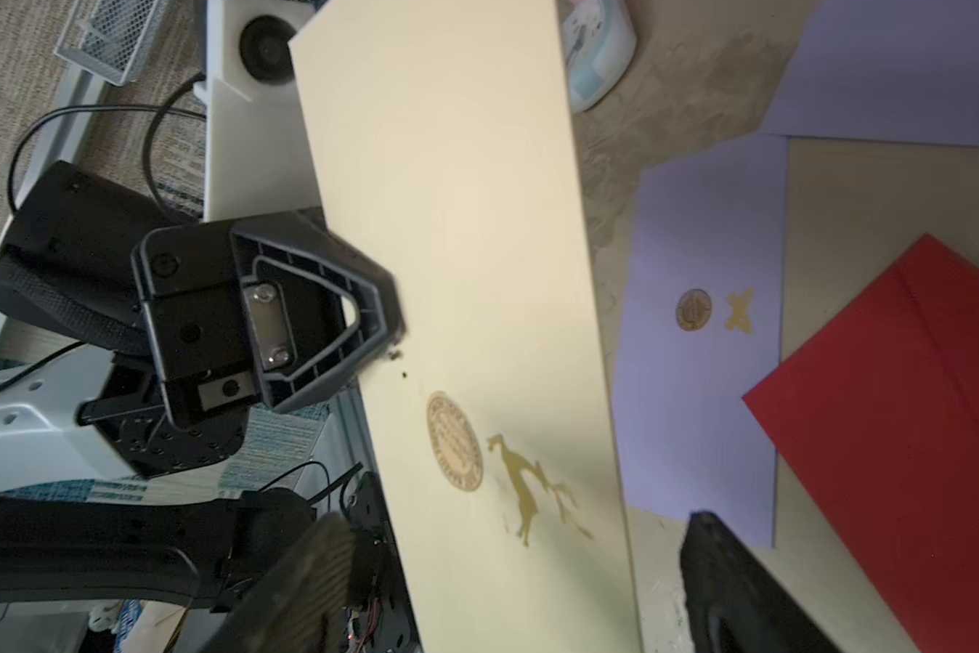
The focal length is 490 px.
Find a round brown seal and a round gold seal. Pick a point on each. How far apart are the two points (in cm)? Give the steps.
Round brown seal: at (696, 305), depth: about 30.4 cm
Round gold seal: at (449, 429), depth: about 13.3 cm
Gap in the image plane: about 13.1 cm
Depth gap = 30.4 - 13.3 = 17.1 cm
Total distance = sqrt(gap in the image plane^2 + depth gap^2) = sqrt(13.1^2 + 17.1^2) = 21.5 cm
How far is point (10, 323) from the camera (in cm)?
55.2
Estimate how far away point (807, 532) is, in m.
0.221
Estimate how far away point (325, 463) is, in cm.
69.8
